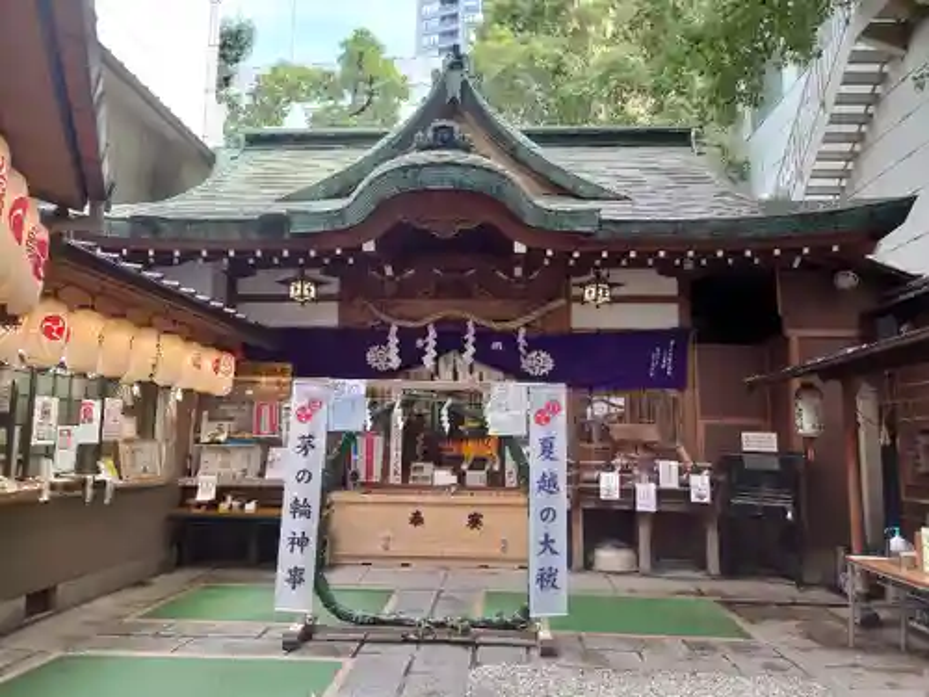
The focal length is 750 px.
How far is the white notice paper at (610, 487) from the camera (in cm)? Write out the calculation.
Endpoints: (609, 471), (609, 500)
True size ≈ 38.0 cm
Size in the image = 500 - 471 = 29 px
Distance = focal length × true size / size in the image = 750 × 38.0 / 29 = 982.8 cm
